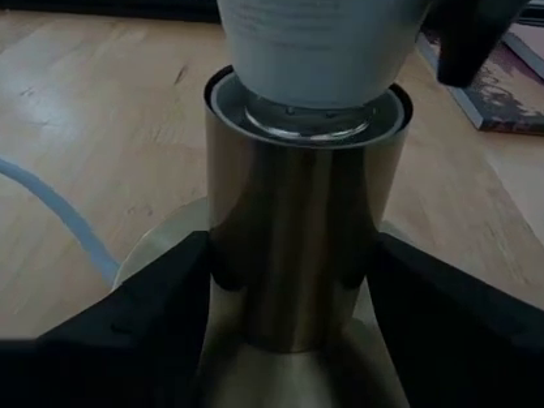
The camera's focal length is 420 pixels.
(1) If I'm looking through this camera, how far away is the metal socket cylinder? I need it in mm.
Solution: Approximately 78 millimeters
